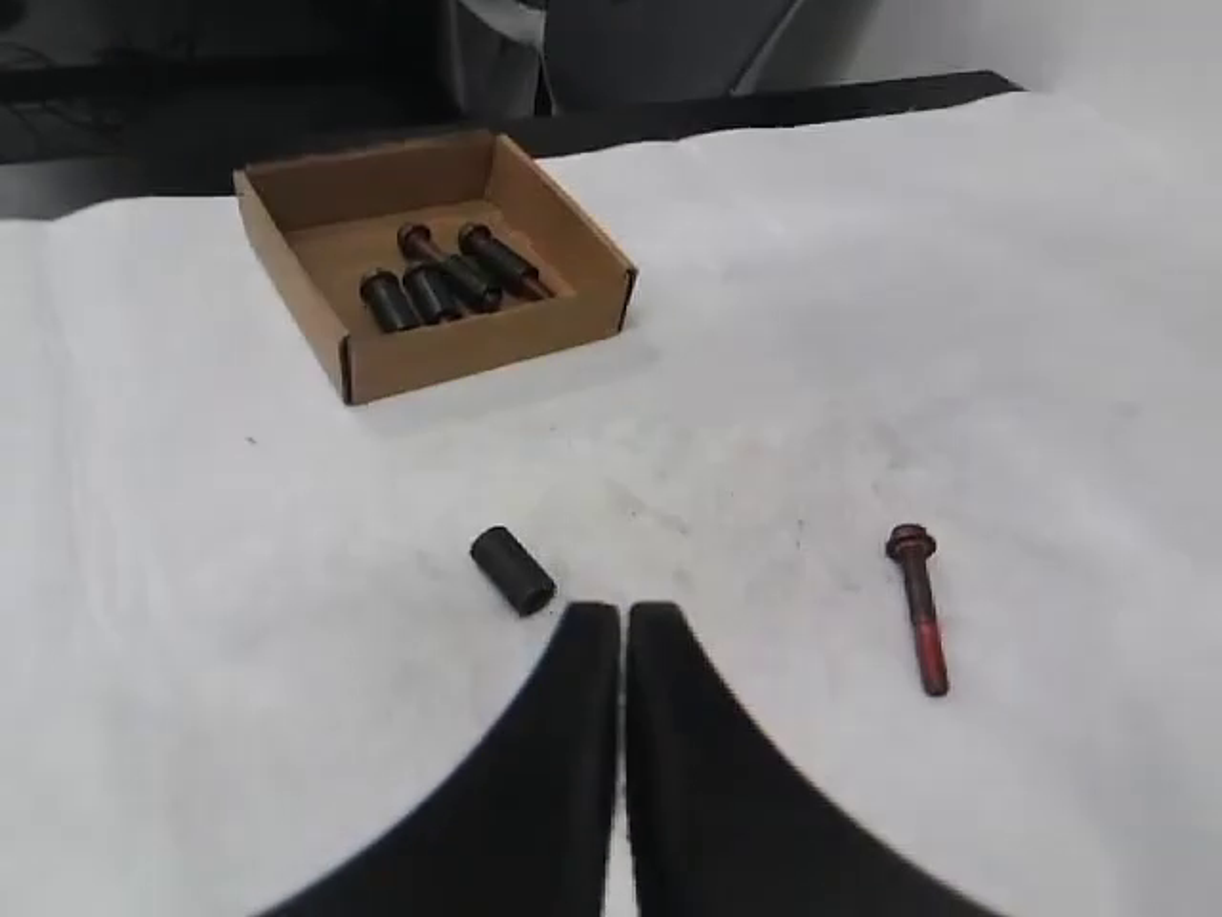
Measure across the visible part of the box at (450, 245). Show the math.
True span ~ 16.0 cm
Edges: (280, 292), (580, 210)
Span in the image = sqrt((580 - 280)**2 + (292 - 210)**2) = 311 px
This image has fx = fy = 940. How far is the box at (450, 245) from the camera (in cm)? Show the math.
Distance from the camera = focal length * true span / span in the image = 940 * 16.0 / 311 = 48.4 cm
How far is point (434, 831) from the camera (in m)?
0.069
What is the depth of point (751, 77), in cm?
96.1
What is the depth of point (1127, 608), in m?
0.400
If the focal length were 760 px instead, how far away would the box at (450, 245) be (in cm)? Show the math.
Distance from the camera = focal length * true span / span in the image = 760 * 16.0 / 311 = 39.1 cm
